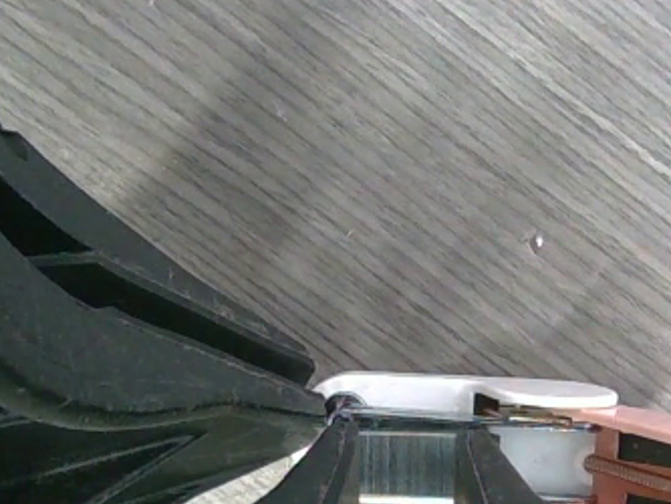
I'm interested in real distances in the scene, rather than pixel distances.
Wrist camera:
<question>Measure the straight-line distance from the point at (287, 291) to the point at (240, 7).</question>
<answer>Approx. 60 mm</answer>
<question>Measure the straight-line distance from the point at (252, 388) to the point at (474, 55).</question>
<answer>Approx. 87 mm</answer>
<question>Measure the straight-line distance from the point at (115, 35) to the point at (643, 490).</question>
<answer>Approx. 141 mm</answer>
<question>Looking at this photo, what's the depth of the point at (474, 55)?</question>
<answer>Approx. 171 mm</answer>
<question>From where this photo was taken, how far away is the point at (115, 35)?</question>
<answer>Approx. 179 mm</answer>
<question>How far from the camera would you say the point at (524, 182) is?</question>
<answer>Approx. 169 mm</answer>
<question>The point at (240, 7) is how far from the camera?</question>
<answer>Approx. 177 mm</answer>
